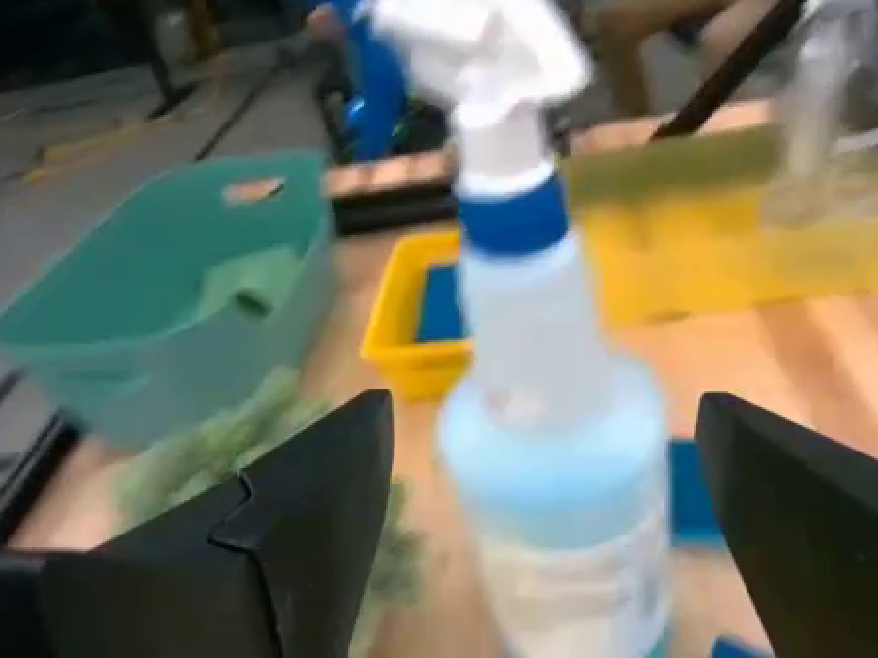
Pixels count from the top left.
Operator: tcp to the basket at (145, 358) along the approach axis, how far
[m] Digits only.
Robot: 0.262
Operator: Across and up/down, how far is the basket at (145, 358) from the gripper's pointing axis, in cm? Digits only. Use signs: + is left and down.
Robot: (22.7, 10.8)
